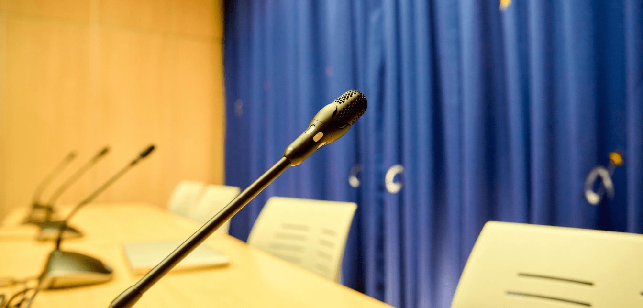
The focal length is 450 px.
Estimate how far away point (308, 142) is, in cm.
65.1
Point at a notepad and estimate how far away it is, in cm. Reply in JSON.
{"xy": [161, 251], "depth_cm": 134.1}
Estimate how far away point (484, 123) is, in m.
1.76
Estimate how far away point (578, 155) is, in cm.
144.5
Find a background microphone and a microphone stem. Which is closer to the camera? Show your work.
Background microphone: at (78, 261), depth: about 109.8 cm
Microphone stem: at (91, 199), depth: about 123.7 cm
Comparison: 109.8 < 123.7
Closer to the camera: background microphone
